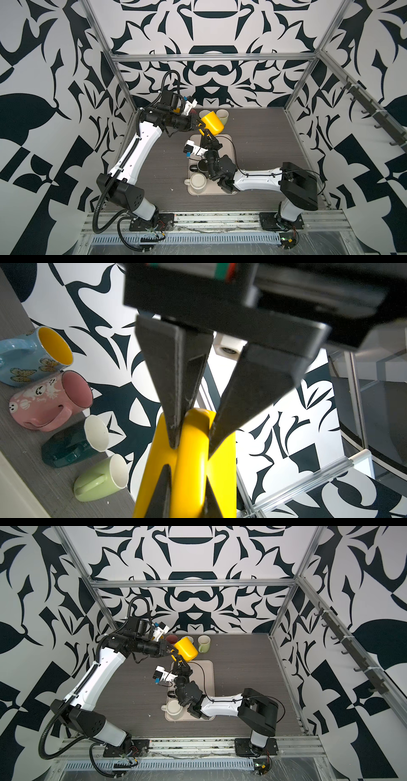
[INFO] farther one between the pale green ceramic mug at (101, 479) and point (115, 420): point (115, 420)
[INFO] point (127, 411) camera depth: 21 in
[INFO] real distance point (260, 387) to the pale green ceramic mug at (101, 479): 16 in
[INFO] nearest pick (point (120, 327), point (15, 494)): point (15, 494)
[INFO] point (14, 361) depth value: 10 in
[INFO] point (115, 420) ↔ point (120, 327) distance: 12 in
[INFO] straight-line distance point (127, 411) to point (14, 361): 13 in
